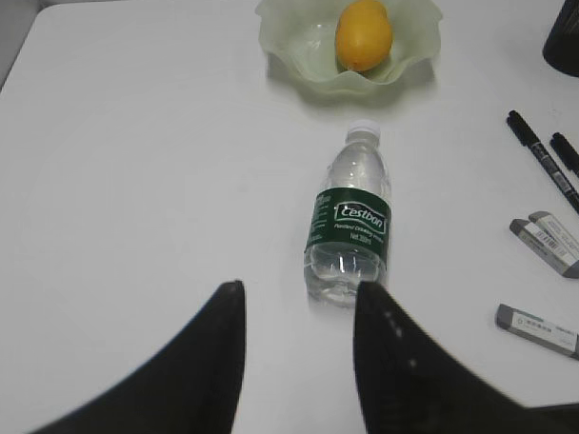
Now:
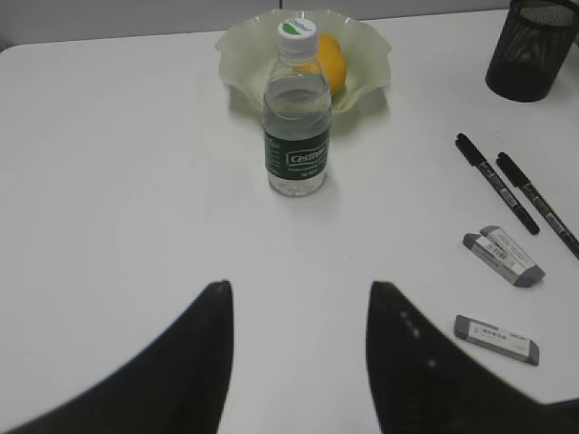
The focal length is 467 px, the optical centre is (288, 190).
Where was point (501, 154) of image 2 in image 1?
[556, 135]
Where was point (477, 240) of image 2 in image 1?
[526, 226]
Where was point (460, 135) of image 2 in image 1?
[512, 112]
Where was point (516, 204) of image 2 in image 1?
[570, 189]
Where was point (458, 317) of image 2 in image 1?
[501, 306]
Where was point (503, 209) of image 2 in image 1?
[555, 194]
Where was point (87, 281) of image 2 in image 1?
[124, 248]
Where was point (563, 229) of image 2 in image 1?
out of view
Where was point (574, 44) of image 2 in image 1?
out of view
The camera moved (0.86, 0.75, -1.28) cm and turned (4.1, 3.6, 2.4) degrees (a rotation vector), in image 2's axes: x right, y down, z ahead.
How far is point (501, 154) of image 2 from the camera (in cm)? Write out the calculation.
Match in image 1: (556, 135)
Lens distortion: small
With the camera's turn undone = (556, 135) rotated by (-4.1, -3.6, -2.4) degrees = (515, 160)
Shift in x = 515 - 501 = 14 px
Pixels from centre = 515 - 288 = 227 px
Depth = (focal length · move right - pixels from centre · move ahead) / shift = (467 · 0.86 - 227 · (-1.28)) / 14 = (401.62 - (-290.56)) / 14 = 692.18 / 14 = 49.4 cm
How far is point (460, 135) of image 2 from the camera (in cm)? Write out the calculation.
Match in image 1: (512, 112)
Lens distortion: small
With the camera's turn undone = (512, 112) rotated by (-4.1, -3.6, -2.4) degrees = (472, 139)
Shift in x = 472 - 460 = 12 px
Pixels from centre = 472 - 288 = 184 px
Depth = (focal length · move right - pixels from centre · move ahead) / shift = (467 · 0.86 - 184 · (-1.28)) / 12 = (401.62 - (-235.52)) / 12 = 637.14 / 12 = 53.1 cm
